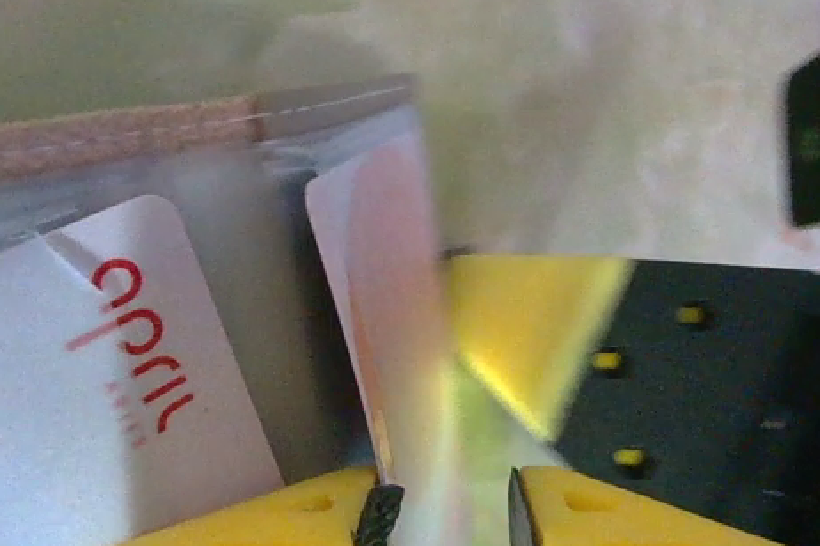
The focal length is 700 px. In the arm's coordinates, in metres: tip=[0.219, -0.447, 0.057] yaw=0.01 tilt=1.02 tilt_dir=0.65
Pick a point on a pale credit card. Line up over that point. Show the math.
Pale credit card: pixel (66, 415)
Going straight down, the gripper lands at: (265, 412)
Gap right in the picture ≈ -0.048 m
Gap up in the picture ≈ 0.012 m
Picture right, in the arm's axes = (cos(yaw), sin(yaw)) = (cos(0.01), sin(0.01)) = (1.000, 0.010)
Picture up, in the arm's axes = (-sin(yaw), cos(yaw)) = (-0.010, 1.000)
Move = gap right × picture right + gap up × picture up = -0.048 × (1.000, 0.010) + 0.012 × (-0.010, 1.000) = (-0.048, 0.012) m
Goal = tip + move = (0.219, -0.447) + (-0.048, 0.012) = (0.171, -0.435) m
Distance to move = √((-0.048)² + 0.012²) = 0.049 m
Lined up before the move (within 0.02 m)? 0.049 ≥ 0.02, so no
